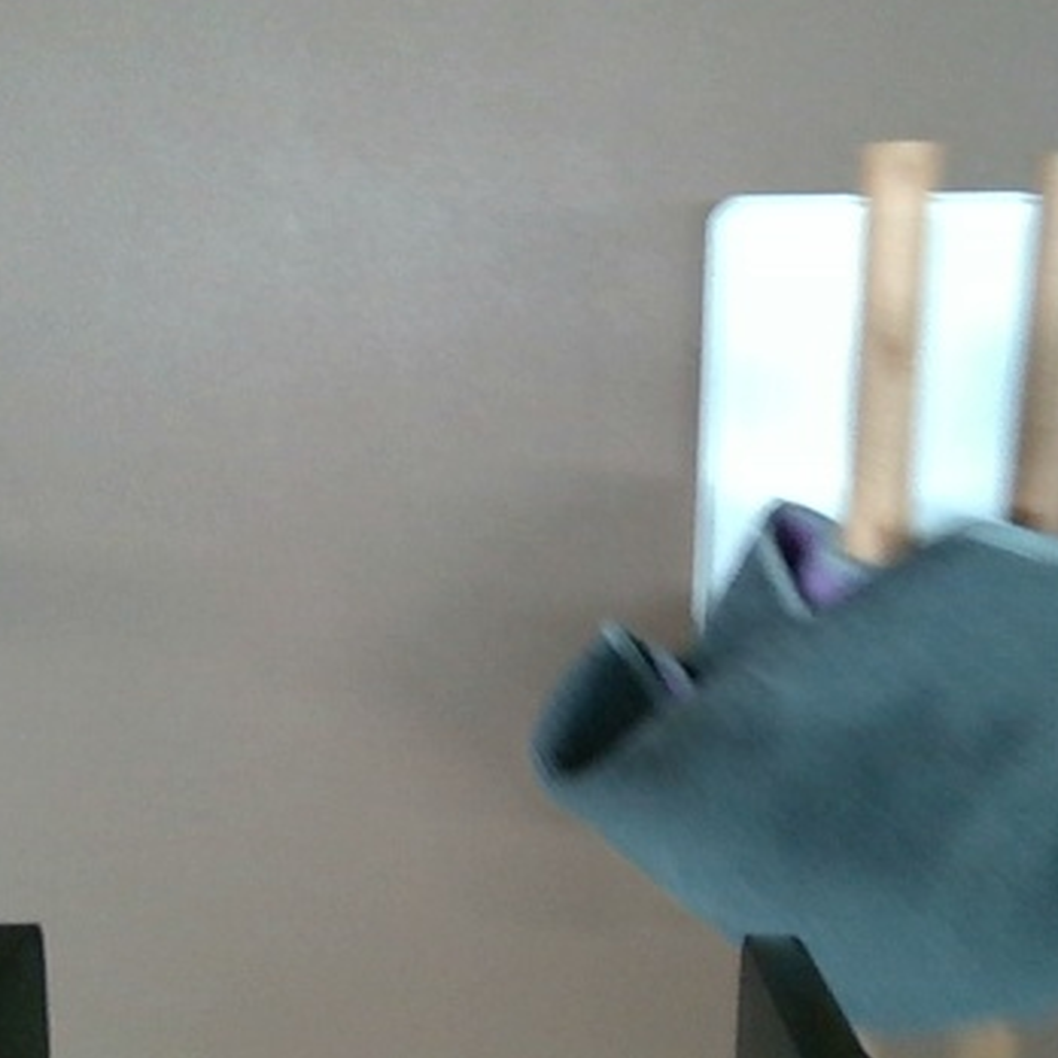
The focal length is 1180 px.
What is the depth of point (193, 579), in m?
0.431
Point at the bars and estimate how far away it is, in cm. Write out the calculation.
Location: (895, 329)
Endpoints: (883, 558), (900, 142)
Size in pixels = √((900 - 883)² + (558 - 142)²) = 416 px
Actual size ≈ 8.7 cm
Depth = focal length · actual size / size in pixels = 1180 · 8.7 / 416 = 24.7 cm
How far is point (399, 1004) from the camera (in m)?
0.450
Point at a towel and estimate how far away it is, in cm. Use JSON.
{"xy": [916, 788], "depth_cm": 27.1}
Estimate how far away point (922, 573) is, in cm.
25.5
